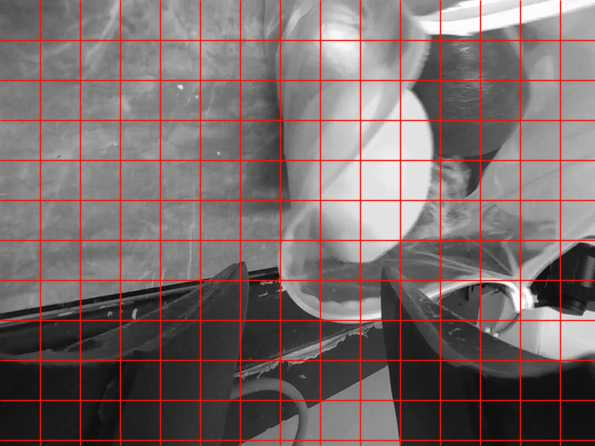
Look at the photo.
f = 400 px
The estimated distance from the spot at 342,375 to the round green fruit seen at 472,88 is 27 centimeters.
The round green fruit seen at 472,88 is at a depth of 18 centimeters.
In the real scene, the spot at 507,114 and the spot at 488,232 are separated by 7 centimeters, point to point.
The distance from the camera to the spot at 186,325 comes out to 9 centimeters.
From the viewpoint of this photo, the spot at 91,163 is 21 centimeters away.
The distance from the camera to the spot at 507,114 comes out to 18 centimeters.
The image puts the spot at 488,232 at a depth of 23 centimeters.
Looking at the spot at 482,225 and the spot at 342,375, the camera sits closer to the spot at 482,225.
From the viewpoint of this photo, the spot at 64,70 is 20 centimeters away.
